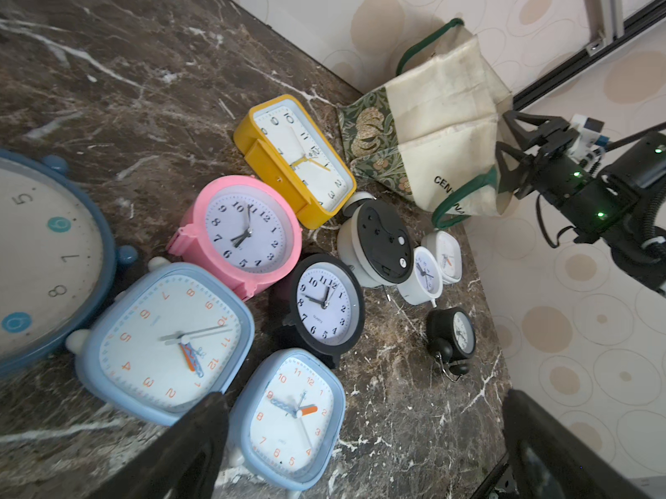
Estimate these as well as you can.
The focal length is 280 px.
[request] Do we move right or left to line up with the blue round clock seen at (x=44, y=253)?
[a] left
[b] right
[reply] [a] left
[request] Can you tell me how I should move the hand, sideways, vertically and forward or back, to get to the canvas bag seen at (x=422, y=130)?
[a] left by 0.092 m; down by 0.044 m; forward by 0.416 m
[b] left by 0.092 m; up by 0.044 m; forward by 0.416 m
[c] right by 0.092 m; up by 0.044 m; forward by 0.416 m
[d] right by 0.092 m; down by 0.044 m; forward by 0.416 m
[reply] [c] right by 0.092 m; up by 0.044 m; forward by 0.416 m
[request] How far left or right of the fingertips is the black alarm clock seen at (x=316, y=304)?
[a] left by 0.052 m
[b] right by 0.052 m
[reply] [a] left by 0.052 m
[request] By how much, and which way, is the yellow clock seen at (x=280, y=141) off to the side of the gripper?
[a] left by 0.102 m
[b] right by 0.102 m
[reply] [a] left by 0.102 m
